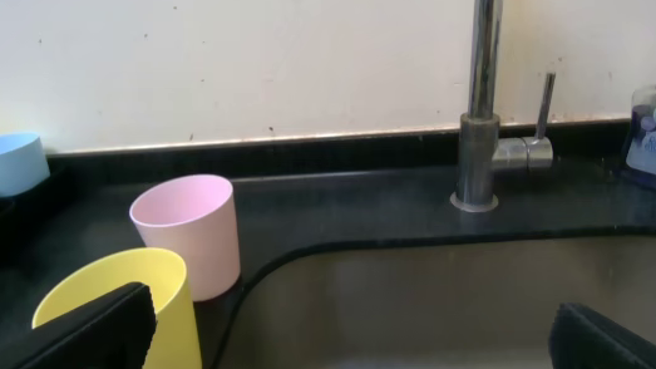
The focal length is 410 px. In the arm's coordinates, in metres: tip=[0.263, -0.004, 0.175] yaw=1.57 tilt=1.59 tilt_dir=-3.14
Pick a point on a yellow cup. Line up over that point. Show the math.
Yellow cup: pixel (177, 340)
Where the gripper would land: below the image
Offset right in the image ≈ -0.109 m
Offset up in the image ≈ 0.080 m
Image right, in the arm's axes = (cos(yaw), sin(yaw)) = (cos(1.57), sin(1.57)) = (0.001, 1.000)
Image up, in the arm's axes = (-sin(yaw), cos(yaw)) = (-1.000, 0.001)
Move = offset right × image right + offset up × image up = -0.109 × (0.001, 1.000) + 0.080 × (-1.000, 0.001) = (-0.080, -0.109) m
New position = tip + move = (0.263, -0.004) + (-0.080, -0.109) = (0.183, -0.113) m
Distance to move = √((-0.080)² + (-0.109)²) = 0.135 m
Already lined up (within 0.02 m)? 0.135 ≥ 0.02, so no
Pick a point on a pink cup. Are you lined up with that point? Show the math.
Pink cup: pixel (187, 232)
Where the gripper would land: below the image
Offset right in the image ≈ -0.129 m
Offset up in the image ≈ 0.159 m
Image right, in the arm's axes = (cos(yaw), sin(yaw)) = (cos(1.57), sin(1.57)) = (0.001, 1.000)
Image up, in the arm's axes = (-sin(yaw), cos(yaw)) = (-1.000, 0.001)
Move = offset right × image right + offset up × image up = -0.129 × (0.001, 1.000) + 0.159 × (-1.000, 0.001) = (-0.159, -0.129) m
New position = tip + move = (0.263, -0.004) + (-0.159, -0.129) = (0.104, -0.133) m
Distance to move = √((-0.159)² + (-0.129)²) = 0.205 m
Lined up (within 0.02 m)? 0.205 ≥ 0.02, so no
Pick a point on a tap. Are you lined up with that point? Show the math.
Tap: pixel (491, 80)
Where the gripper would land: below the image
Offset right in the image ≈ 0.117 m
Offset up in the image ≈ 0.298 m
Image right, in the arm's axes = (cos(yaw), sin(yaw)) = (cos(1.57), sin(1.57)) = (0.001, 1.000)
Image up, in the arm's axes = (-sin(yaw), cos(yaw)) = (-1.000, 0.001)
Move = offset right × image right + offset up × image up = 0.117 × (0.001, 1.000) + 0.298 × (-1.000, 0.001) = (-0.298, 0.117) m
New position = tip + move = (0.263, -0.004) + (-0.298, 0.117) = (-0.035, 0.113) m
Distance to move = √((-0.298)² + 0.117²) = 0.320 m
Lined up (within 0.02 m)? 0.320 ≥ 0.02, so no
